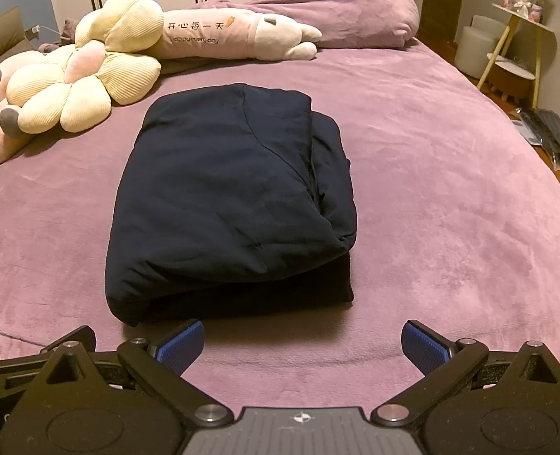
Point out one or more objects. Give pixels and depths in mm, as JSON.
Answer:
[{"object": "purple plush-covered bed", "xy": [443, 185], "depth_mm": 394}, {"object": "dark navy garment", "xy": [232, 193], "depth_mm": 257}]

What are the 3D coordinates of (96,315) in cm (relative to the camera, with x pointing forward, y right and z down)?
(30.7, -21.9, 9.8)

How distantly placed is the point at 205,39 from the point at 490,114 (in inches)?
28.24

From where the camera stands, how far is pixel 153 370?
0.232ft

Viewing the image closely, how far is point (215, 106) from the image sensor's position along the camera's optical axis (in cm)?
36.0

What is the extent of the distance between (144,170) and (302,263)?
21.5 centimetres

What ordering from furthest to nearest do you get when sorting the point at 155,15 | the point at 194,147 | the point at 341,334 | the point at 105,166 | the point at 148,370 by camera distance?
the point at 155,15 → the point at 105,166 → the point at 194,147 → the point at 341,334 → the point at 148,370

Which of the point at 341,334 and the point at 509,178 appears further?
the point at 509,178

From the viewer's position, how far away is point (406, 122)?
19.85 inches

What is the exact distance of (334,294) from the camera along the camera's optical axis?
280 millimetres

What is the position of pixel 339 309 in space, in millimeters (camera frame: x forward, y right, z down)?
(290, 58, 80)

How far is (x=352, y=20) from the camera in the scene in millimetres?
747

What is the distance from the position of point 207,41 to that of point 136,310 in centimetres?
71.7

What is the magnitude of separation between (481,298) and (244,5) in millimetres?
975

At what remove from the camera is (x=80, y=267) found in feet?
1.168

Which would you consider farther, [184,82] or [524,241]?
[184,82]

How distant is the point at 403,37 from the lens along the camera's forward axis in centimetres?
77.2

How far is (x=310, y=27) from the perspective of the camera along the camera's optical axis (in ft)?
2.433
